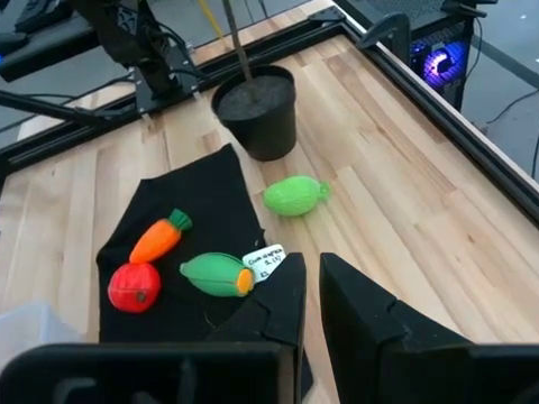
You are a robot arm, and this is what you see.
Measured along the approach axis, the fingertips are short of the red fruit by 265 mm.
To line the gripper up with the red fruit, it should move 177 mm left and 178 mm down.
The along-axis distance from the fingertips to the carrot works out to 329 mm.
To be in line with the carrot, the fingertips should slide 166 mm left.
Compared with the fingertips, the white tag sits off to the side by 29 mm left.
